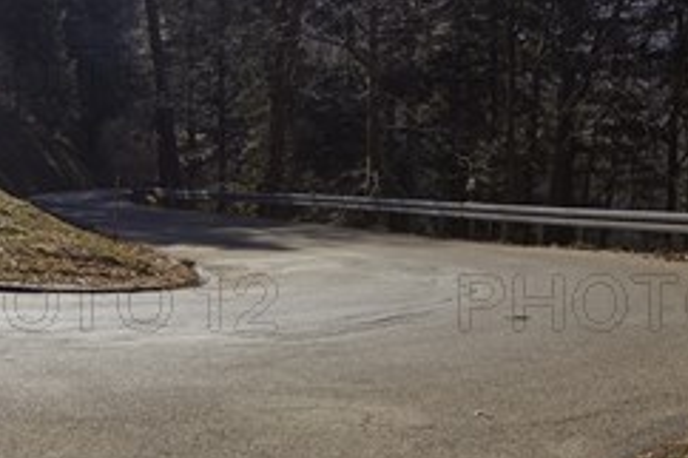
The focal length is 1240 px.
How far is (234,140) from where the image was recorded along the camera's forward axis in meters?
49.6

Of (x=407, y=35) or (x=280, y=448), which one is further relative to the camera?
(x=407, y=35)

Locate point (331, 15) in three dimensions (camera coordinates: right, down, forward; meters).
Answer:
(-0.36, -5.79, 33.68)

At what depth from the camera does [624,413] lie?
8.70 meters

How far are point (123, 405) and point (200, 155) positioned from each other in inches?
1651

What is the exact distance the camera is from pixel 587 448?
784cm

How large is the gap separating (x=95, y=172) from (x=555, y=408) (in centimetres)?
5886

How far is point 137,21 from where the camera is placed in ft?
201

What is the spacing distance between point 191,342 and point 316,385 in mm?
2132

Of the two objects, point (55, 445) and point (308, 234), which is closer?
point (55, 445)

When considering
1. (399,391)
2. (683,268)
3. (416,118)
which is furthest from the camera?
(416,118)

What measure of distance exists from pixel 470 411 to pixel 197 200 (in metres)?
29.1

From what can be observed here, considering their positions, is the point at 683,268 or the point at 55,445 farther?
the point at 683,268

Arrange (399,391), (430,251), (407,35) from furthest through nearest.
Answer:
(407,35), (430,251), (399,391)

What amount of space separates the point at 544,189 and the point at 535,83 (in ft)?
18.6

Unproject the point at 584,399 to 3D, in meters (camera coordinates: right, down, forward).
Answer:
(1.65, 1.18, 9.10)

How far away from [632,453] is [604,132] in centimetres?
3026

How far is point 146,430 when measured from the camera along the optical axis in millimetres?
7753

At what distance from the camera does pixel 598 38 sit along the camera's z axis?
1312 inches

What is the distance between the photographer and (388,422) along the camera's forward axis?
8.26m

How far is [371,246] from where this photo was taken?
76.2ft

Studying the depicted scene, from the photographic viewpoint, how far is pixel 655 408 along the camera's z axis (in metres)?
8.85

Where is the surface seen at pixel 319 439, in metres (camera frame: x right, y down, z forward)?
(-0.16, 1.29, 7.76)
